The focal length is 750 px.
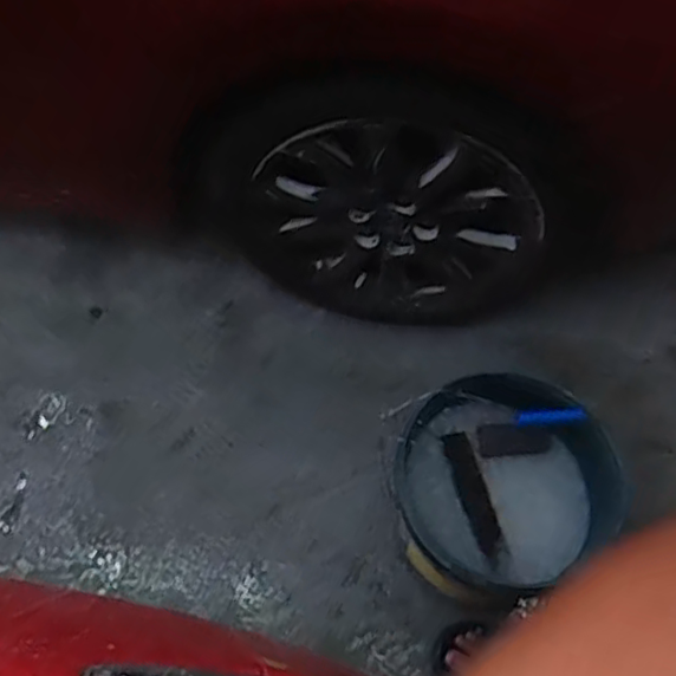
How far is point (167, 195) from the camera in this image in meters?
1.511

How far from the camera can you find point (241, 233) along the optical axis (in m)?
1.516

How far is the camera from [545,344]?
1.483 meters

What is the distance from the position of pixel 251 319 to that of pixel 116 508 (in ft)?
1.644

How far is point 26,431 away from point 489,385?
2.991 feet

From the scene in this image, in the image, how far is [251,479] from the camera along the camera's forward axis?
4.766ft

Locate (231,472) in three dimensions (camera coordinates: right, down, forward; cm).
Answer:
(-20.9, 26.2, 145.2)

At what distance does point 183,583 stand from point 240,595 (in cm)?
11.0

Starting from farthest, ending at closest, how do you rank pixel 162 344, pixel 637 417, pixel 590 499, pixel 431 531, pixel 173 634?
pixel 162 344
pixel 637 417
pixel 590 499
pixel 431 531
pixel 173 634

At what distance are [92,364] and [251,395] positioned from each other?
338 millimetres

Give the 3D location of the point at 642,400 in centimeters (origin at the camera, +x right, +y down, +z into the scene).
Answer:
(57.7, 11.8, 144.6)

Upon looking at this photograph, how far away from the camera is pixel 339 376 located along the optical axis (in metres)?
1.609

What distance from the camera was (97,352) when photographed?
5.116ft

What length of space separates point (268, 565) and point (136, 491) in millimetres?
312

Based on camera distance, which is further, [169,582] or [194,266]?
[194,266]

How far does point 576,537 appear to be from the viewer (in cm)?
113.3

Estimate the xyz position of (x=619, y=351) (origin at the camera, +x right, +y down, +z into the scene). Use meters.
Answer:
(0.540, 0.026, 1.461)

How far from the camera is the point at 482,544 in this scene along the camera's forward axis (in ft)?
3.645

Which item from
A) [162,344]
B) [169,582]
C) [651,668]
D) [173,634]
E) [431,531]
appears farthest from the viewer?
[162,344]

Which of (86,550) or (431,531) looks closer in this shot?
(431,531)

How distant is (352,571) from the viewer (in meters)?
1.288

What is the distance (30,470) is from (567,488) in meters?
0.980

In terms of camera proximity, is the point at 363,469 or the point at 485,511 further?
the point at 363,469
